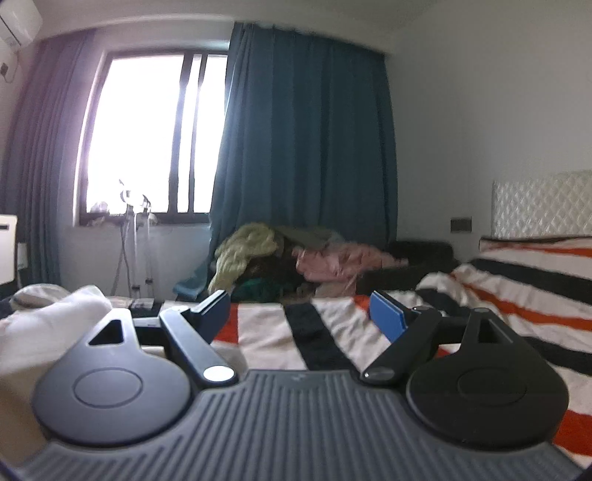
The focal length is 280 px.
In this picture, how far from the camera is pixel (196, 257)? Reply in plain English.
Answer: Measured from the camera, pixel (196, 257) is 172 centimetres away.
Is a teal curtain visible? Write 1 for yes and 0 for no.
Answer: 1
